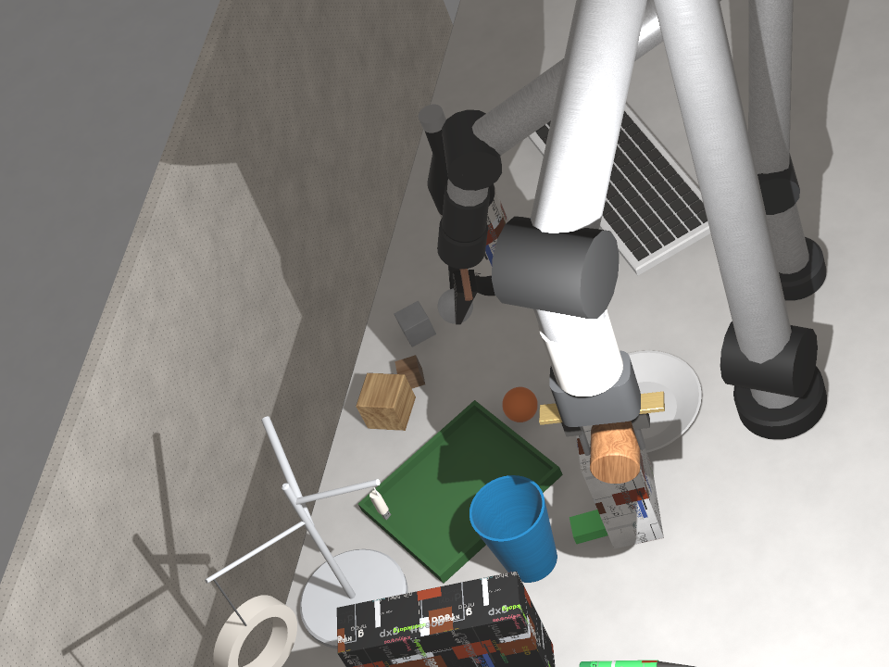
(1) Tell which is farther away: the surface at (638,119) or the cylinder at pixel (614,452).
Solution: surface at (638,119)
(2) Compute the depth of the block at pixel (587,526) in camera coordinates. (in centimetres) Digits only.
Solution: 249
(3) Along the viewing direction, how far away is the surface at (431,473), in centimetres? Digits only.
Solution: 262
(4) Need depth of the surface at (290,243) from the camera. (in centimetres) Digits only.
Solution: 324
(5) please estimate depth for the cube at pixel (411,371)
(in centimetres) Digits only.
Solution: 269
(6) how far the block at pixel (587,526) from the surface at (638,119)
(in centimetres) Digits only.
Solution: 63
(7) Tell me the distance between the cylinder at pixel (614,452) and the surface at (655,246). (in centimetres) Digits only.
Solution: 68
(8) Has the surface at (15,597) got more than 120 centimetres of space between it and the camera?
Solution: yes
